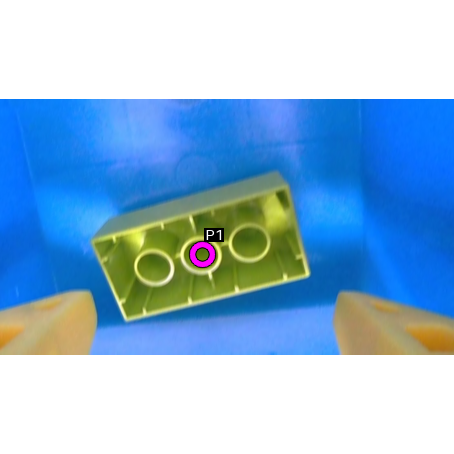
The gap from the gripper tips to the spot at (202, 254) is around 3.0 centimetres.
